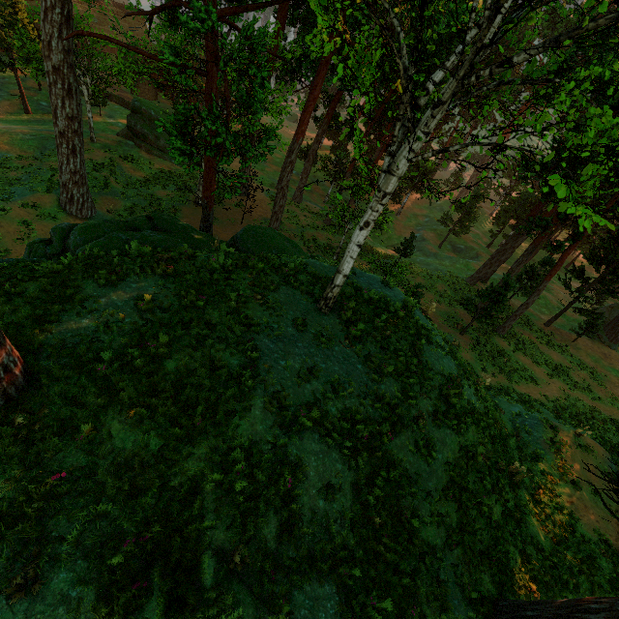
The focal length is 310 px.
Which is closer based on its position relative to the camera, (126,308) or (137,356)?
(137,356)

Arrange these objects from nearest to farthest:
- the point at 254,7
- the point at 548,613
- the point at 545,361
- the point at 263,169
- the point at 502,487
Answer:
the point at 548,613, the point at 254,7, the point at 502,487, the point at 545,361, the point at 263,169

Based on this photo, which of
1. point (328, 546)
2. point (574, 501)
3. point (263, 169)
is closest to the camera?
point (328, 546)

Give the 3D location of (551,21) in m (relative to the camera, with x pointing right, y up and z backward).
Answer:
(31.61, 37.54, -40.38)

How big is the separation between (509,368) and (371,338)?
66.1 ft

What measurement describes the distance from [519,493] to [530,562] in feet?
9.88

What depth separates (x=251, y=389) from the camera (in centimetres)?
755

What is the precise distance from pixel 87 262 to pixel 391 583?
11329 mm

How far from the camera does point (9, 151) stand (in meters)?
27.1

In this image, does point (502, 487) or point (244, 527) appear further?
point (502, 487)

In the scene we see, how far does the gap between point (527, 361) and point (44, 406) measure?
1238 inches

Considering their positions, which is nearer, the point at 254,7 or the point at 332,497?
the point at 332,497

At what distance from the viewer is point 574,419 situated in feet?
71.1

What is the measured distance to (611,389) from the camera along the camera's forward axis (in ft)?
86.9

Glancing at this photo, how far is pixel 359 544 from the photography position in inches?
297

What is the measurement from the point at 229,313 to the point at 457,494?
8.90 m

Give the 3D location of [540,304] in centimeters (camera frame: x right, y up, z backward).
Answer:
(2711, 63, -3638)

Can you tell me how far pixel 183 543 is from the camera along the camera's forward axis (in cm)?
562

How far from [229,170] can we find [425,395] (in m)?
38.6

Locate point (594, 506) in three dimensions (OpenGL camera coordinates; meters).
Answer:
(13.22, -9.13, -14.36)

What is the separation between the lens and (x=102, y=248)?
10.2m

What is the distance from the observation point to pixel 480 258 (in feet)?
137

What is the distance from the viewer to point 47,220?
19.9m
